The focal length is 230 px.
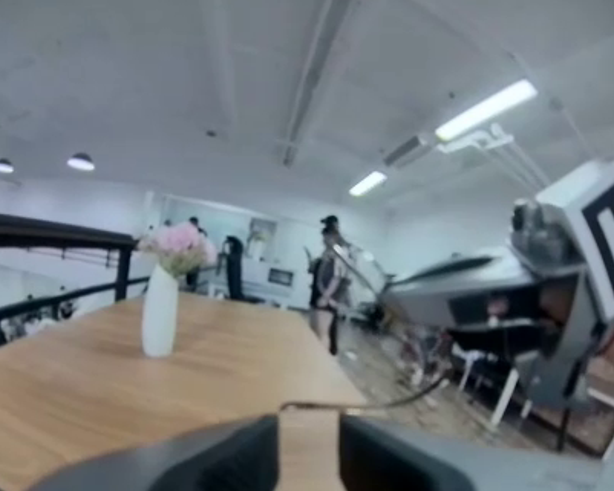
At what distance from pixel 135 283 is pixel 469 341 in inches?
54.03

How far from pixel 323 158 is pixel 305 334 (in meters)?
4.634

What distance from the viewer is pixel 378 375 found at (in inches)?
91.07

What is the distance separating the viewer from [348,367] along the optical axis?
238.9 cm

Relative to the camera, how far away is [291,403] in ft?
1.193

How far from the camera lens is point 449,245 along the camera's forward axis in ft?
12.649

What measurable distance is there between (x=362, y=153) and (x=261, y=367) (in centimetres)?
457.7

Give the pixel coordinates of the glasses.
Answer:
(400,401)

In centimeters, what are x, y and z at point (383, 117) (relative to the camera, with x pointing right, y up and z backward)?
(111.3, 195.6, -329.1)

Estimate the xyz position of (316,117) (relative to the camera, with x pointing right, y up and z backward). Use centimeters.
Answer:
(13.8, 199.7, -348.7)

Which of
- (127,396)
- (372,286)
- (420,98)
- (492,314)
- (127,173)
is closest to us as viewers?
(492,314)

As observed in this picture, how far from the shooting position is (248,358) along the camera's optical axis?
525mm

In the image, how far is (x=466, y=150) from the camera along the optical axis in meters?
2.997

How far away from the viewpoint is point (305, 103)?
335.0 cm

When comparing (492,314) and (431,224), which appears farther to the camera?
(431,224)

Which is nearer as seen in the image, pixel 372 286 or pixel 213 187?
pixel 372 286

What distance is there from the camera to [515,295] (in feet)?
0.341

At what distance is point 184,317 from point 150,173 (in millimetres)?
5237
